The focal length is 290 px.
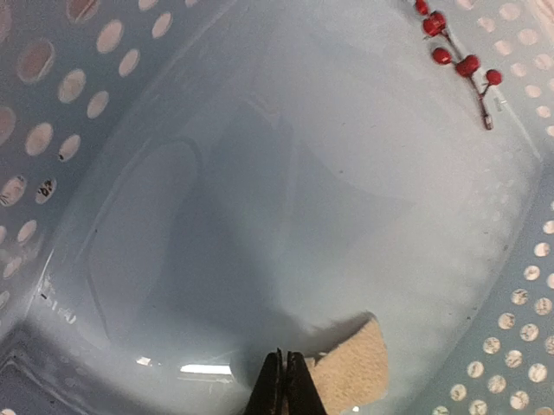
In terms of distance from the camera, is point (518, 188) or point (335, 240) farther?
point (518, 188)

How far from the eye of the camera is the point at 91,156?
0.083m

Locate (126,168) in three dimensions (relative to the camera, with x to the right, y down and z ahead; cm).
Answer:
(-5.4, -1.6, 9.1)

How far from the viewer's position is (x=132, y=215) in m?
0.093

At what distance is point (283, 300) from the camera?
4.28 inches

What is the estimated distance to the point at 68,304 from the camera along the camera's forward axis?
8.9 cm

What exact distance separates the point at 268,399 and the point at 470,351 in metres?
0.122

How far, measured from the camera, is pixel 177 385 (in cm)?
10.2

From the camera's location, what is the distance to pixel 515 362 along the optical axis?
0.097 meters

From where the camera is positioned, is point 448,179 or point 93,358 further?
point 448,179

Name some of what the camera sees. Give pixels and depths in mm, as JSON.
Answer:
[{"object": "red berry sprig", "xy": [468, 65], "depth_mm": 100}, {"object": "tan scrap", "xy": [359, 367], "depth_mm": 115}]

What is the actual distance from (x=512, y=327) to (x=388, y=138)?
0.115 meters

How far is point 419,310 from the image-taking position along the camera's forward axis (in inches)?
4.91

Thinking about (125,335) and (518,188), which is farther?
(518,188)

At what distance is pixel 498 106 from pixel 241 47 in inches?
5.54

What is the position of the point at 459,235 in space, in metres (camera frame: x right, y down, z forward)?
(0.087, 0.011, 0.126)

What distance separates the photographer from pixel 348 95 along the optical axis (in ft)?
0.351

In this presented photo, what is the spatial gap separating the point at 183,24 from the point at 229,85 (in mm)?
28
